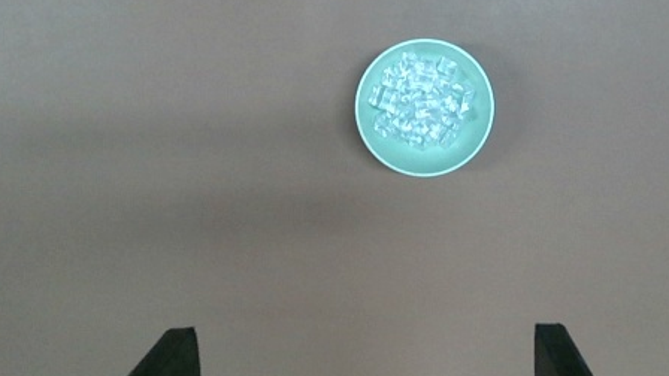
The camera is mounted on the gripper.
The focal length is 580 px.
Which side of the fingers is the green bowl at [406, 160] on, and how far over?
Right by 1.7 cm.
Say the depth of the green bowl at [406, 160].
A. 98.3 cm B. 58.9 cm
B
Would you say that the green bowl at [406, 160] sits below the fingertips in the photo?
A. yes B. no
B
